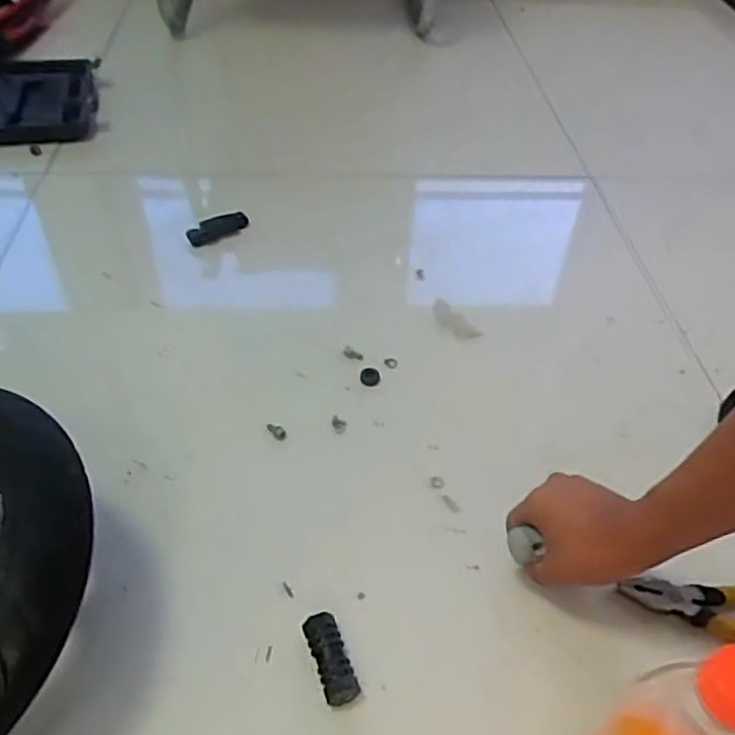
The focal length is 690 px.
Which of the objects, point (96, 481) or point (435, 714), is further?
point (96, 481)

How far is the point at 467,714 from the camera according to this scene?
19.43 inches

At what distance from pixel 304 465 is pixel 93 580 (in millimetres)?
200

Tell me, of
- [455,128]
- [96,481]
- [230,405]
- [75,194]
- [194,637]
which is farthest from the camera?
[455,128]

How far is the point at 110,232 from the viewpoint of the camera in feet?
3.836

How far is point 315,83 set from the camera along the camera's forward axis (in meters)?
1.451

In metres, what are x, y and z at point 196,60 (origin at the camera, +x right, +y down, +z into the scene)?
(-0.326, -0.584, 1.319)

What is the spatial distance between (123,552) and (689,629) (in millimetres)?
455

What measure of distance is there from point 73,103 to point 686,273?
93.6 centimetres

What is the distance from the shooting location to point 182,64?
1305mm

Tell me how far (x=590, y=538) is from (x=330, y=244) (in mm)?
1390

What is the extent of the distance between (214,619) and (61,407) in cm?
26.8

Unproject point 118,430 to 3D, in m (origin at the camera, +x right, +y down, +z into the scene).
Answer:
(-0.235, 0.060, 0.654)

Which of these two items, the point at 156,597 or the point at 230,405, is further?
the point at 230,405

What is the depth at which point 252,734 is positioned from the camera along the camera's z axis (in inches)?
18.85

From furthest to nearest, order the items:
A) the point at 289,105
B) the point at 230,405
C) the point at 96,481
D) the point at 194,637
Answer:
the point at 289,105
the point at 230,405
the point at 96,481
the point at 194,637

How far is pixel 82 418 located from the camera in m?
0.657

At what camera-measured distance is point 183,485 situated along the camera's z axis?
622 millimetres

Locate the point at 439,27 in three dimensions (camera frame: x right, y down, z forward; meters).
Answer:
(0.147, -0.697, 1.422)

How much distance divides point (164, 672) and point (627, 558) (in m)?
0.340

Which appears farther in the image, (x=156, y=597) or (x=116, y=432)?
(x=116, y=432)

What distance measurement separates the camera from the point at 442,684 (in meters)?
0.508

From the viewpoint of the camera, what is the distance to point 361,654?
0.522 m
